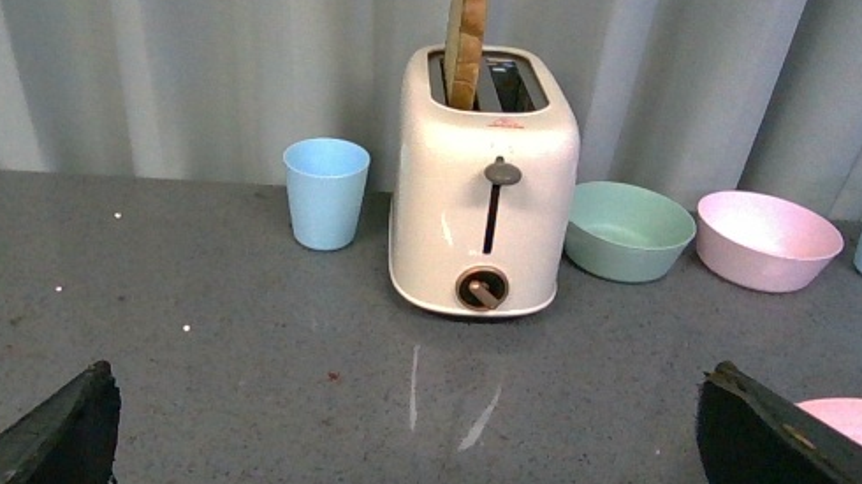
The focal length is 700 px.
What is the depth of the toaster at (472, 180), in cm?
50.3
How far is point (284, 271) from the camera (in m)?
0.611
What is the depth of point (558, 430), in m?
0.462
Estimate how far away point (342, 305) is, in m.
0.573
